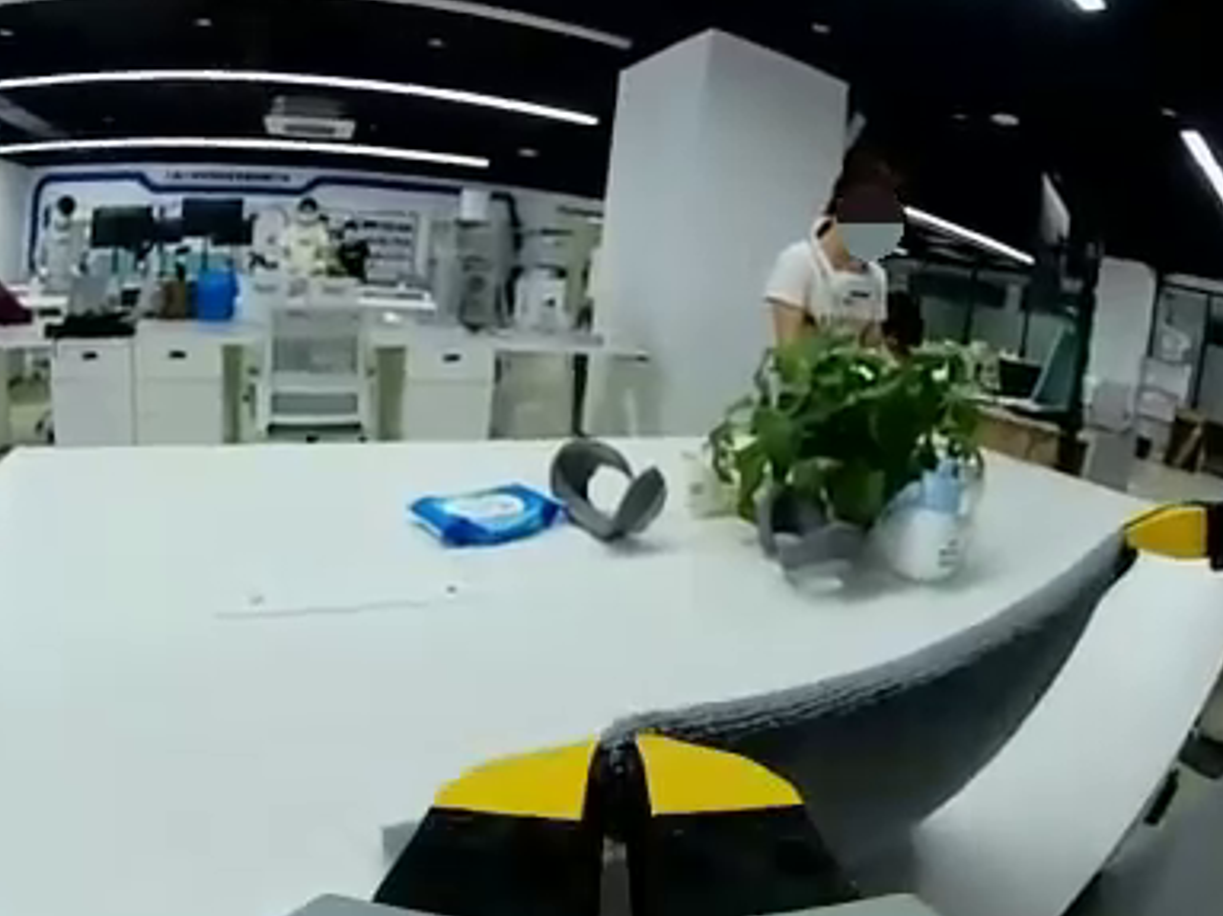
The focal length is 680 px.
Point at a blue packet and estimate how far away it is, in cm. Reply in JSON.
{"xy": [506, 515], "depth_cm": 84.1}
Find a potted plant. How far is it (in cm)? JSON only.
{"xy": [844, 422], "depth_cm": 82.8}
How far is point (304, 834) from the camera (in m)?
0.315
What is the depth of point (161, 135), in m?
4.815
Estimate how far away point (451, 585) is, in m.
0.682
